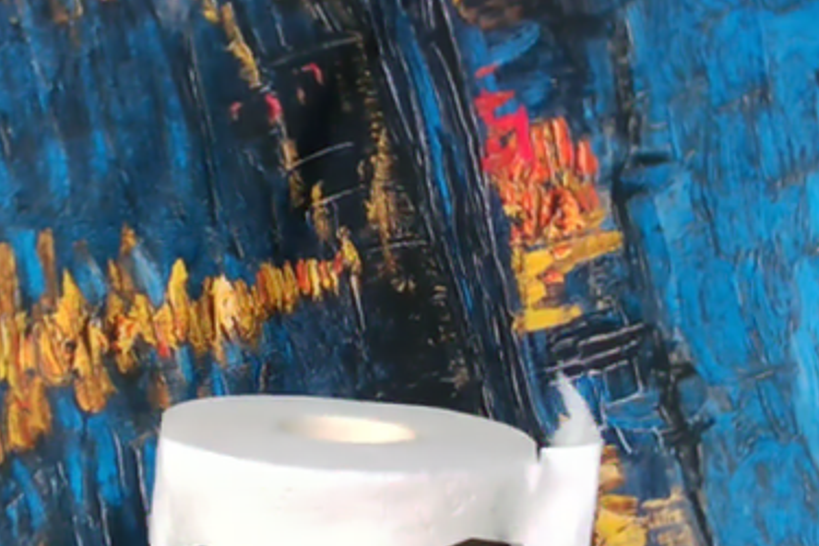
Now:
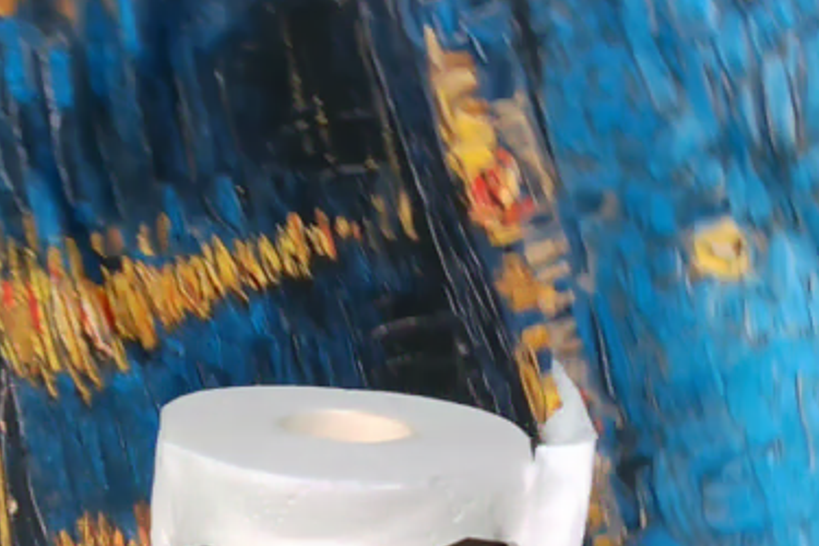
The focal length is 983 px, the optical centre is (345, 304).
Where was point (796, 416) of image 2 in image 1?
out of view
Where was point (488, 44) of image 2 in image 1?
[640, 437]
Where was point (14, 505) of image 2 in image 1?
out of view
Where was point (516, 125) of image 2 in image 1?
[673, 526]
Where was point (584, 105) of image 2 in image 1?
[756, 506]
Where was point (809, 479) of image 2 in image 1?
out of view
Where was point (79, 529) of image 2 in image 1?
out of view
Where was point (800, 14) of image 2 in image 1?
out of view
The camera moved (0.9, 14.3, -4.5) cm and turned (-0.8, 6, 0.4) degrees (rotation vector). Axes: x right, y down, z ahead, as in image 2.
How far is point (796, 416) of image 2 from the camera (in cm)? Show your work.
Match in image 1: out of view, so can't triangulate
Estimated depth ≈ 41.7 cm
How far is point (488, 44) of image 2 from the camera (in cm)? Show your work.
Match in image 1: (640, 437)
Lens distortion: small
With the camera's turn undone = (640, 437) rotated by (0.8, -6, -0.4) degrees = (531, 418)
Parallax in y = 418 - 44 = 374 px
Pixels from centre = 418 - 304 = 114 px
Depth = (focal length * move down - pixels from centre * move ahead) / parallax = (983 * 14.3 - 114 * (-4.5)) / 374 = (14056.9 - (-513)) / 374 = 14569.9 / 374 = 39.0 cm
